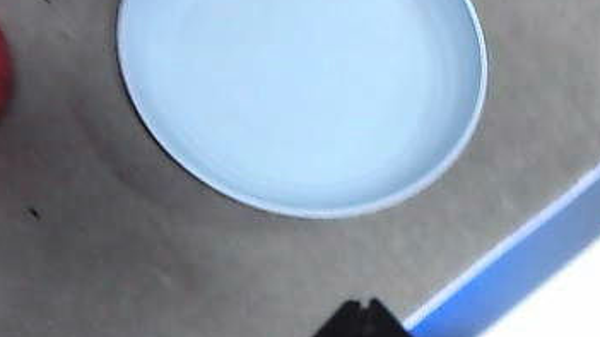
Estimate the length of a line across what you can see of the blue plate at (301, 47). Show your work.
Physical size ≈ 19.8 cm
Edge pixels: (120, 53), (484, 53)
Size in the image = 484 - 120 = 364 px
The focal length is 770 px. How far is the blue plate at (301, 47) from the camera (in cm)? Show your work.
Distance = focal length * physical size / size in the image = 770 * 19.8 / 364 = 41.9 cm
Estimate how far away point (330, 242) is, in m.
0.404
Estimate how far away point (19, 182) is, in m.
0.387
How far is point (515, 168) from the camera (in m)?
0.440
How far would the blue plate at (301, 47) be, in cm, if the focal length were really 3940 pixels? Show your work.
Distance = focal length * physical size / size in the image = 3940 * 19.8 / 364 = 214.3 cm
